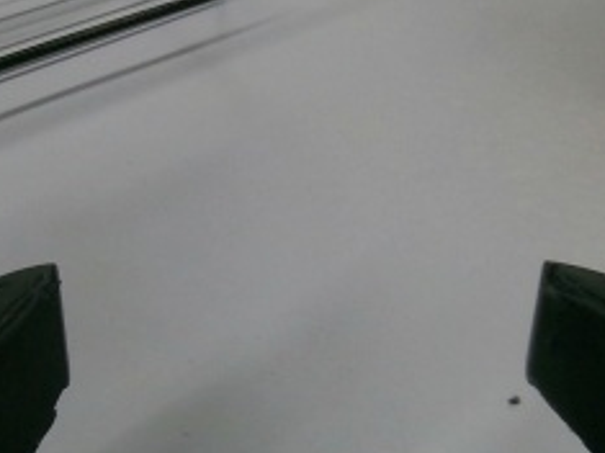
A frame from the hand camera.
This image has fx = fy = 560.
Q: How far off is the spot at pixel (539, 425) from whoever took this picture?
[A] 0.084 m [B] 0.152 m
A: [B]
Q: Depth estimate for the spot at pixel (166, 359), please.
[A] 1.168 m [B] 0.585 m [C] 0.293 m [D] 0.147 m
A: [D]
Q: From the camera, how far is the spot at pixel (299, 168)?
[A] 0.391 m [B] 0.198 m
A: [B]
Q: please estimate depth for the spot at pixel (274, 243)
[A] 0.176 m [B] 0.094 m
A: [A]
